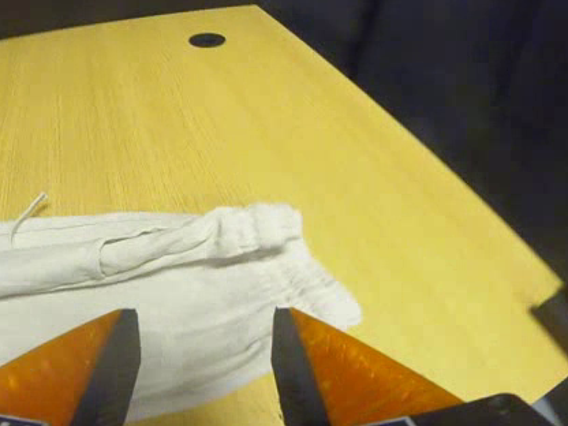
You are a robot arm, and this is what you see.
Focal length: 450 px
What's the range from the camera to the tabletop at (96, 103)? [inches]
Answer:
18.4
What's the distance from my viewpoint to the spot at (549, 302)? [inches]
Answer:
12.5
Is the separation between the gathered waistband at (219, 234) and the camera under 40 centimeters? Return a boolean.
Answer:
true
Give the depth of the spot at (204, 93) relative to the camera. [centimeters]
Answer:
50.6
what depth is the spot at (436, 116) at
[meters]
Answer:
0.738
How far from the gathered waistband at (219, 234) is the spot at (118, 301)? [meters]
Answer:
0.090
